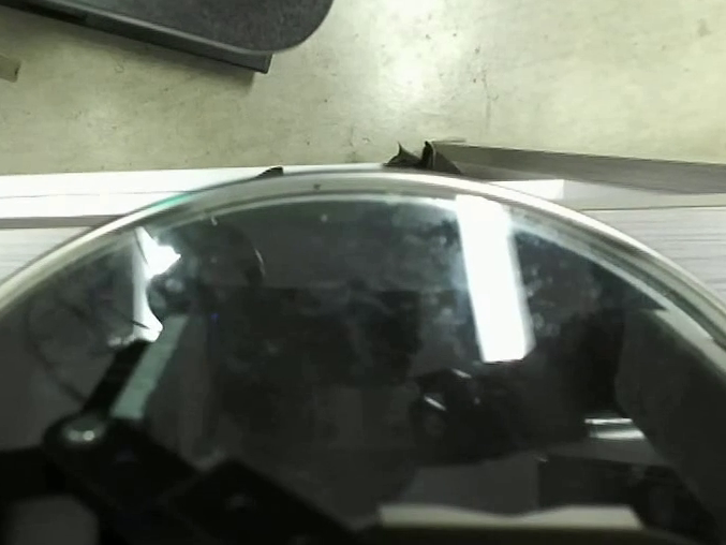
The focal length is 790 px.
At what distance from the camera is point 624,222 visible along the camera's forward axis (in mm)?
307

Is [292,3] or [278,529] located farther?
[292,3]

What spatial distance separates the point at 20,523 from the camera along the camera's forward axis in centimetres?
9.4

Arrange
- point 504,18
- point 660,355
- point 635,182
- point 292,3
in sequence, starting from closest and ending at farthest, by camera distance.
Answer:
point 660,355, point 292,3, point 635,182, point 504,18

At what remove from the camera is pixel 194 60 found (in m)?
1.273

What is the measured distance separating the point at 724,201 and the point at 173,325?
25.0cm

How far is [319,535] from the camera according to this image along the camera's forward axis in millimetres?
87

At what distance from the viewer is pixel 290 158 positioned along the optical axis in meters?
1.333

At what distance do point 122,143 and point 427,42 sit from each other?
540mm

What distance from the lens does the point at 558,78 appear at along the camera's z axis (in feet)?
4.549

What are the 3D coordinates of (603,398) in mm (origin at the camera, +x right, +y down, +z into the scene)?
(59, 31, 207)

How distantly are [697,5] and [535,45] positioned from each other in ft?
0.919

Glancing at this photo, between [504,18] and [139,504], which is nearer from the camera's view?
[139,504]

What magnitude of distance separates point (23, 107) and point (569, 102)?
92.6 cm

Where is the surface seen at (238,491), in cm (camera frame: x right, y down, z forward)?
(-1.5, 2.6, 9.2)

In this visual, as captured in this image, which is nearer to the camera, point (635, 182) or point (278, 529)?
point (278, 529)

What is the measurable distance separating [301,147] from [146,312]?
1.164m

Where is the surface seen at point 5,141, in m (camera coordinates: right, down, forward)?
(-0.595, -0.219, 1.241)

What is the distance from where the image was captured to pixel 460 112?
1.369 metres

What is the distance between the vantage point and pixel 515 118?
4.550 ft

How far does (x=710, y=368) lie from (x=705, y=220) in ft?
0.611

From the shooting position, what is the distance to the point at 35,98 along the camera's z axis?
4.058 ft

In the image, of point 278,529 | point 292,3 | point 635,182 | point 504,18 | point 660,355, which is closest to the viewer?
point 278,529
